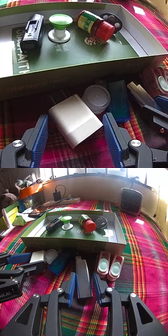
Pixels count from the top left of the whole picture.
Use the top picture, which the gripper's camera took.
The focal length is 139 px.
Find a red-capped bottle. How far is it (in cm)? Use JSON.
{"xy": [95, 25], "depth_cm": 19.7}
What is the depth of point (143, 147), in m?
0.071
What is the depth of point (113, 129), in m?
0.094
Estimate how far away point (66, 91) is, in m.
0.152
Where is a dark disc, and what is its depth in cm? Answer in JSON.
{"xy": [111, 20], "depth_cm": 21.9}
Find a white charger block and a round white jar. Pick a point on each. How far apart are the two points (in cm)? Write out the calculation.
White charger block: pixel (75, 122), depth ≈ 11.3 cm
Round white jar: pixel (96, 98), depth ≈ 13.4 cm
Difference across the image ≈ 2.7 cm
Depth difference = 13.4 - 11.3 = 2.1 cm
Total distance = √(difference across the image² + depth difference²) = √(2.7² + 2.1²) = 3.4 cm
